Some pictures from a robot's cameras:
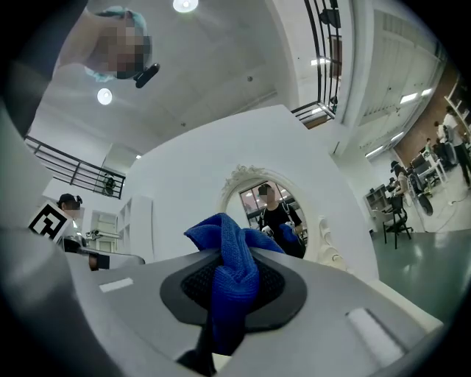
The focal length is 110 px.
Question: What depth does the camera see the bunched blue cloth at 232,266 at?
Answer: The camera is 7.6 centimetres from the bunched blue cloth at 232,266.

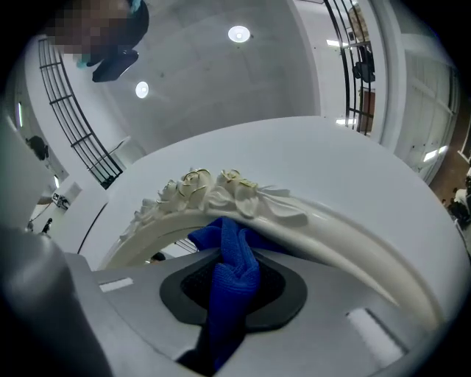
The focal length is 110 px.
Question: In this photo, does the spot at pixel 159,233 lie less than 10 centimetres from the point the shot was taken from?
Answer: No.

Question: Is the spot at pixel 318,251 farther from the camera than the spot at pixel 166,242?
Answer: No.

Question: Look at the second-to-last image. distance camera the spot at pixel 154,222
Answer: It's roughly 106.4 centimetres from the lens.

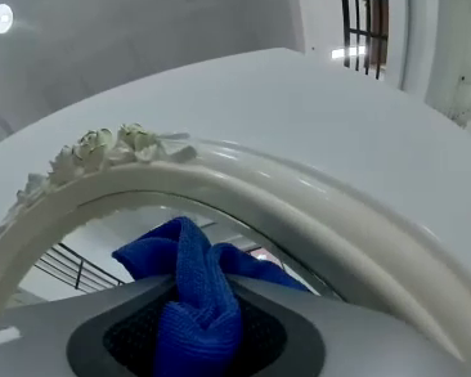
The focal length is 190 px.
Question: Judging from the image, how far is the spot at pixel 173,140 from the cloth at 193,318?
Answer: Estimated: 14.7 centimetres.

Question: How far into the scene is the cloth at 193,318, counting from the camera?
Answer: Estimated at 7.0 centimetres.

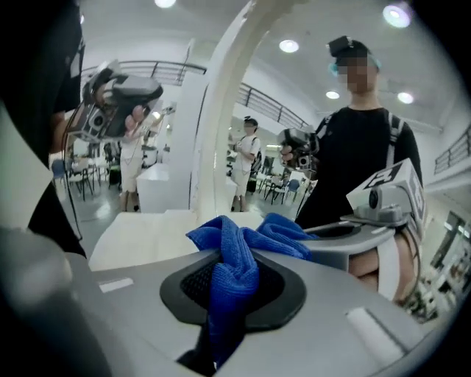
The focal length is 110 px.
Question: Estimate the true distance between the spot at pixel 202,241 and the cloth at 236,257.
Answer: Approximately 3.9 centimetres.

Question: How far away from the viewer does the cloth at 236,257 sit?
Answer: It's roughly 8.0 centimetres from the lens.

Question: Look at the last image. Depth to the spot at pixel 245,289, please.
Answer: It's 6.1 centimetres away.

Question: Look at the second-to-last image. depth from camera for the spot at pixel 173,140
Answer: Its depth is about 17.2 centimetres.

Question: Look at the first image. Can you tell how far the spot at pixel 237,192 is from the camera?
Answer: Around 70.9 centimetres.

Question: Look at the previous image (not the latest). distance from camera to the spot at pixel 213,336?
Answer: I'd estimate 6.5 centimetres.

